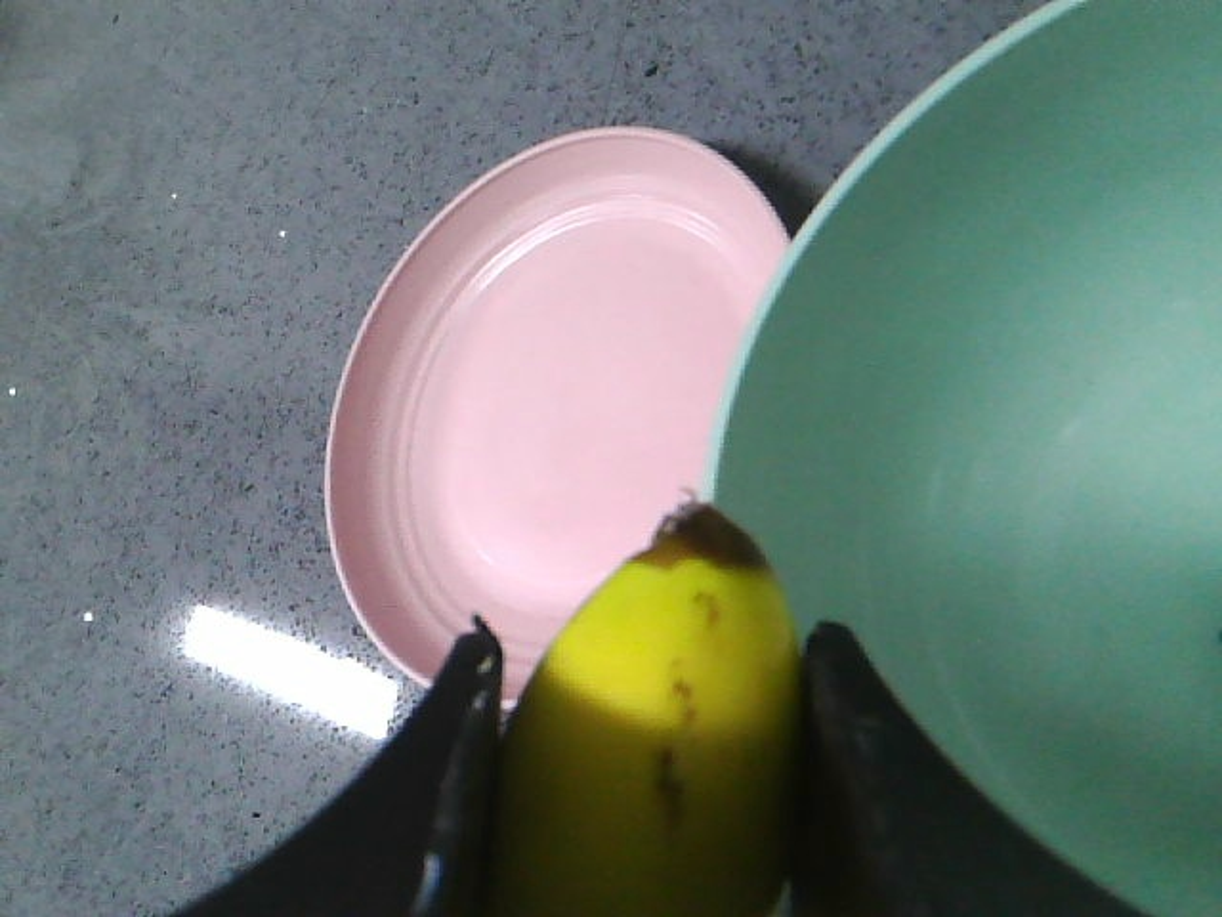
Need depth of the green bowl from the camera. 222 millimeters
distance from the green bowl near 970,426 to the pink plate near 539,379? 164 millimeters
